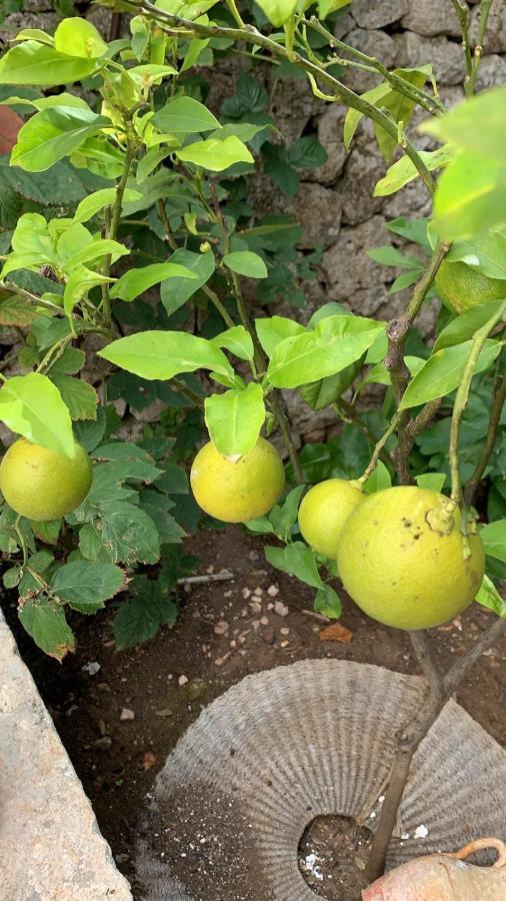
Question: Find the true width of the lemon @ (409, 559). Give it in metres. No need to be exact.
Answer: About 0.08 m across.

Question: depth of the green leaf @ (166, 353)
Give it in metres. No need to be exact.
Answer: I'd say 0.66 m.

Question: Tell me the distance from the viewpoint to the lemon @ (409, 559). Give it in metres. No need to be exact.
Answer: Estimated at 0.57 m.

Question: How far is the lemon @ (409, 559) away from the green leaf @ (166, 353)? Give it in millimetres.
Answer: roughly 209 mm

